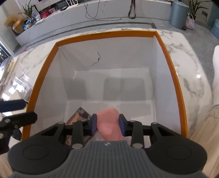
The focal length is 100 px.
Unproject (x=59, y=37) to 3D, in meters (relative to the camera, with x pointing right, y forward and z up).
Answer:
(-0.708, 1.233, 0.799)

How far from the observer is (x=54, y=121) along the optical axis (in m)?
0.190

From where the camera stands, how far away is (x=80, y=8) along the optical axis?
3.564 feet

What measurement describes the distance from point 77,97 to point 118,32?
0.176 m

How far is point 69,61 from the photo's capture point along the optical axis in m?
0.244

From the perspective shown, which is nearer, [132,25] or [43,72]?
[43,72]

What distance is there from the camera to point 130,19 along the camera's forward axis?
1.148m

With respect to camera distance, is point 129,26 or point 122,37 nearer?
point 122,37

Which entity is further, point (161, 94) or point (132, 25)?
point (132, 25)

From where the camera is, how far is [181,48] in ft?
0.900

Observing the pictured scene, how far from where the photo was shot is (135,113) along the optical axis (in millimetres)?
209

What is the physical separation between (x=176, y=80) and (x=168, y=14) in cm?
165.0

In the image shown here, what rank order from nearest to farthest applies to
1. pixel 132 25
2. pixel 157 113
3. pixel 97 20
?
pixel 157 113 < pixel 132 25 < pixel 97 20

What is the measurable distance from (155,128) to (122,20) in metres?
1.481

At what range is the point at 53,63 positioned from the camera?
0.626ft

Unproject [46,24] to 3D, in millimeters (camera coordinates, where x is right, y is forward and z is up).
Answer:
(-1096, 1278, 1195)

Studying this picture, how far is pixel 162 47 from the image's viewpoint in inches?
5.35

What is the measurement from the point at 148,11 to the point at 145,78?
57.74 inches

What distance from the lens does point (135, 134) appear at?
0.244ft

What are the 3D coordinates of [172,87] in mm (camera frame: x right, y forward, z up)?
(87, 120, 7)

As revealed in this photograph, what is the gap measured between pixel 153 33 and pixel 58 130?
21.0cm

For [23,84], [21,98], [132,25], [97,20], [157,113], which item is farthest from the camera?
[97,20]
